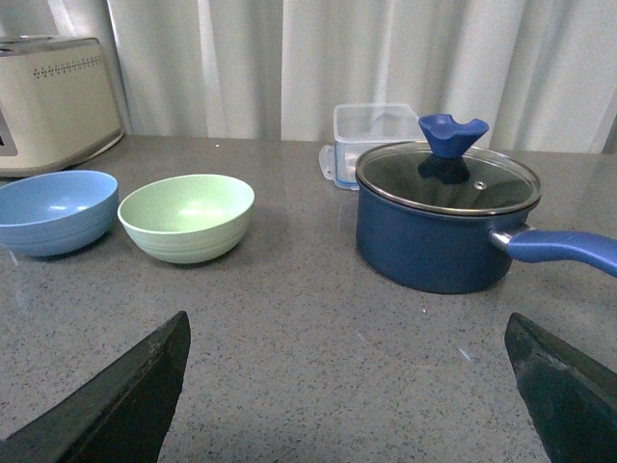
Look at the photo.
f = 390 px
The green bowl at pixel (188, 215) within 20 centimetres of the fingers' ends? no
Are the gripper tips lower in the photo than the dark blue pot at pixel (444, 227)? Yes.
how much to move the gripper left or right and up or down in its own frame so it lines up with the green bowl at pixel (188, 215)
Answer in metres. The sideways and vertical offset from the gripper's axis to the green bowl at pixel (188, 215) is 0.15 metres to the left and 0.13 metres down.
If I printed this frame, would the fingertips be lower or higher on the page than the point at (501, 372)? In the frame, the fingertips appear higher than the point at (501, 372).
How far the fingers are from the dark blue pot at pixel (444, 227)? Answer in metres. About 0.22 metres from the dark blue pot at pixel (444, 227).
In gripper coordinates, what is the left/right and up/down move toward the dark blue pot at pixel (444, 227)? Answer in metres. Aligning the claw with the dark blue pot at pixel (444, 227) in the end effector's frame takes 0.10 metres to the right and 0.07 metres down.
